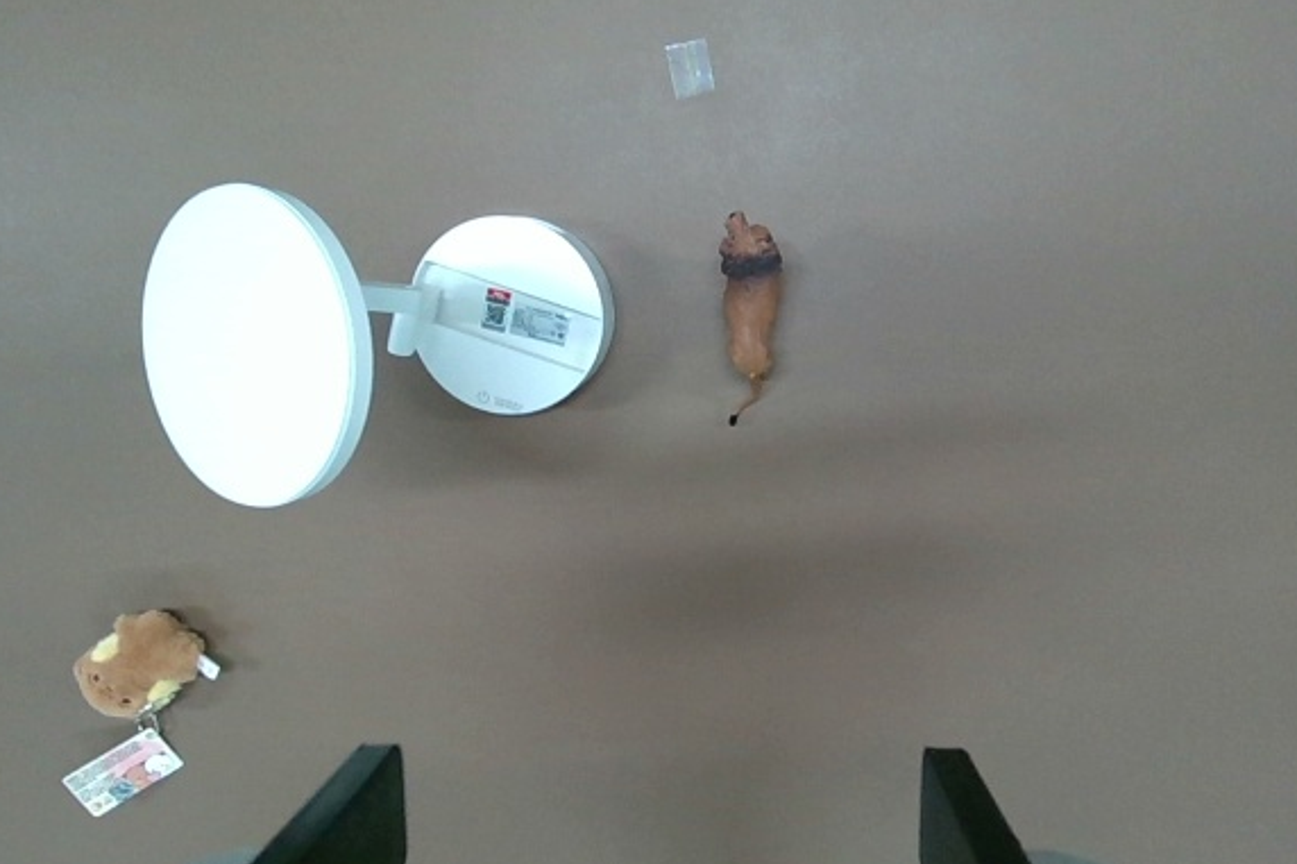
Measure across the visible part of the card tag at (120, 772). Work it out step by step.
Physical span ≈ 7.8 cm
Opposite edges: (78, 798), (166, 746)
Span in pixels = sqrt((166 - 78)^2 + (798 - 746)^2) = 102 px
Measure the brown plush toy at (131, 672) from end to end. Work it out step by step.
Physical span ≈ 7.7 cm
Opposite edges: (98, 709), (180, 621)
Span in pixels = sqrt((180 - 98)^2 + (709 - 621)^2) = 120 px
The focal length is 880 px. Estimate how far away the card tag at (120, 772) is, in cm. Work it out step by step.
Distance = focal length * physical span / span in pixels = 880 * 7.8 / 102 = 67.3 cm
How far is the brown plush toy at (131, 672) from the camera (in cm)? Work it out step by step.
Distance = focal length * physical span / span in pixels = 880 * 7.7 / 120 = 56.5 cm
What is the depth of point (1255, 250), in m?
0.52
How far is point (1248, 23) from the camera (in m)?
0.49
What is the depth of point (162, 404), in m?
0.34
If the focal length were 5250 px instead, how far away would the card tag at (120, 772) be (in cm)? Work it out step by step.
Distance = focal length * physical span / span in pixels = 5250 * 7.8 / 102 = 401.5 cm
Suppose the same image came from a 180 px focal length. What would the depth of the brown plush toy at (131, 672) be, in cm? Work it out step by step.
Distance = focal length * physical span / span in pixels = 180 * 7.7 / 120 = 11.6 cm
